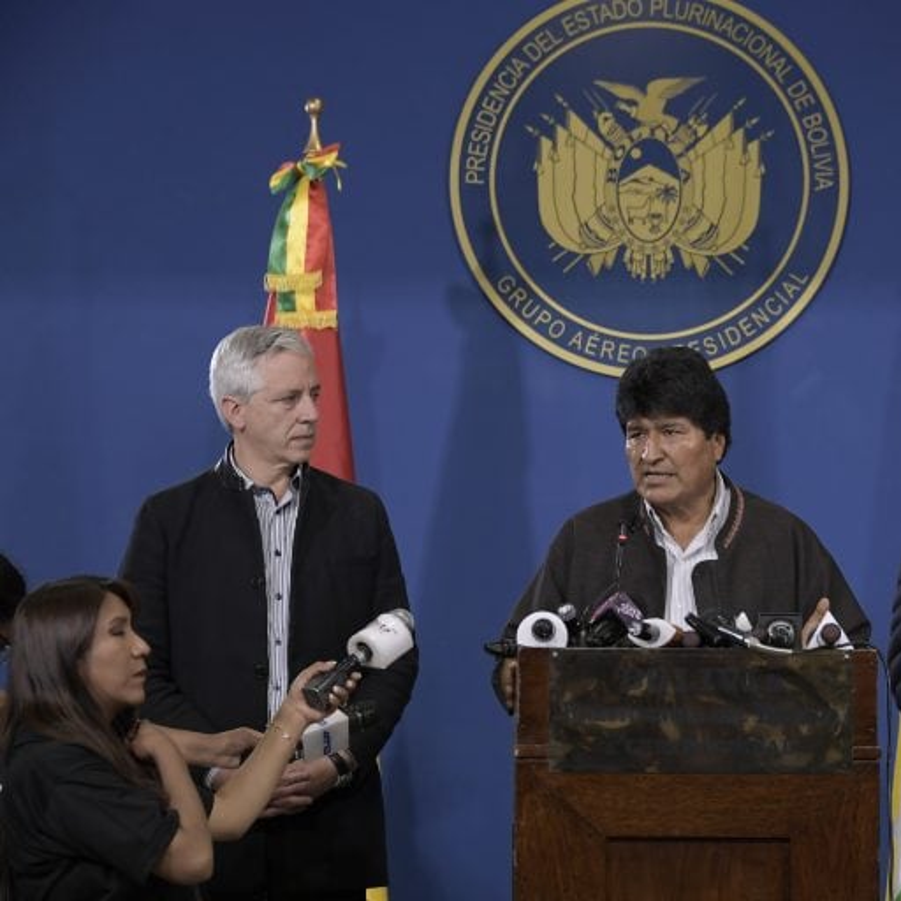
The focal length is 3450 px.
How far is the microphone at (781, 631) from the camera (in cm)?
457.8
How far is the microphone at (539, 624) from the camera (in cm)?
452.3
